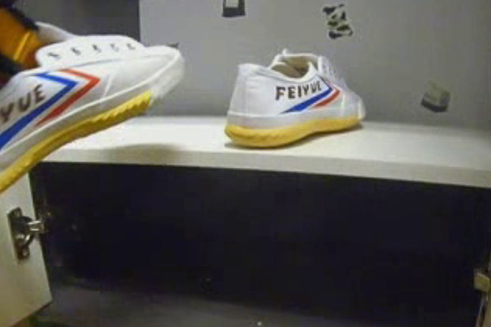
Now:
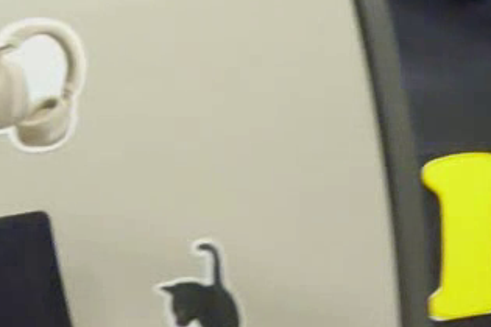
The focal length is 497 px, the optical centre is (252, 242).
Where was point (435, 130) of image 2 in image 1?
out of view
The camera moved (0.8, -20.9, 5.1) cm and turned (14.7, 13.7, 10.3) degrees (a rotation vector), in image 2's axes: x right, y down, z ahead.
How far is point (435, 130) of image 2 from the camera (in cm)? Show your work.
Match in image 1: out of view, so can't triangulate
Depth ~ 76.5 cm
